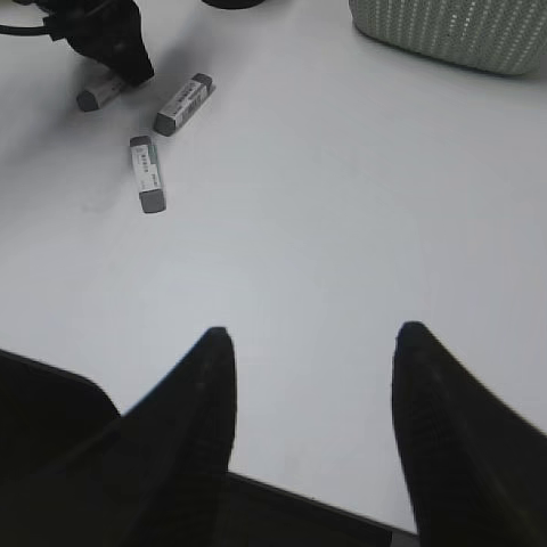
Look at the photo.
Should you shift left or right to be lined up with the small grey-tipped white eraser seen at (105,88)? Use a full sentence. Measured against the claw, the small grey-tipped white eraser seen at (105,88) lies left.
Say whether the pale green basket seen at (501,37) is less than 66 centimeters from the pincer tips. yes
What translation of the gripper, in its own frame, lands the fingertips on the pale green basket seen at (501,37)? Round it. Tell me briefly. It's 6 inches right, 2 inches up and 14 inches forward.
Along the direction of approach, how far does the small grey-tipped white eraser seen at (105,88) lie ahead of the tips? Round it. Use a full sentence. To be level with the small grey-tipped white eraser seen at (105,88), the gripper must still advance 14 inches.
